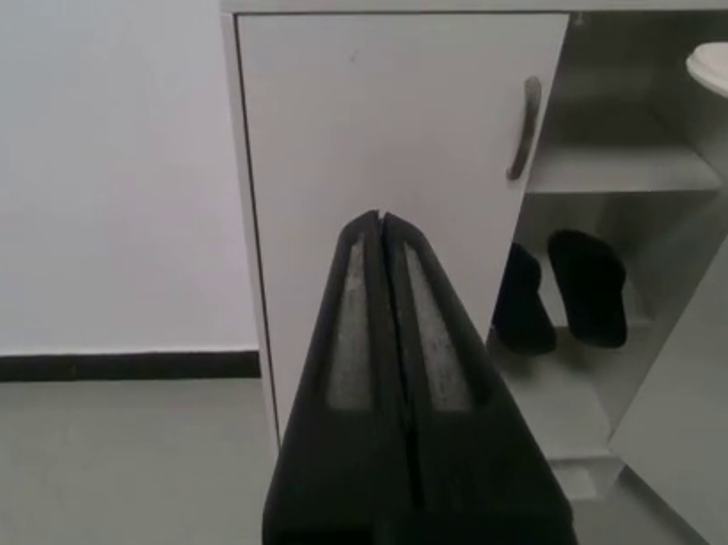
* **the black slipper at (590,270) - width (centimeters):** 7.5
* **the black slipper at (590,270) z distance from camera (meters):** 0.752
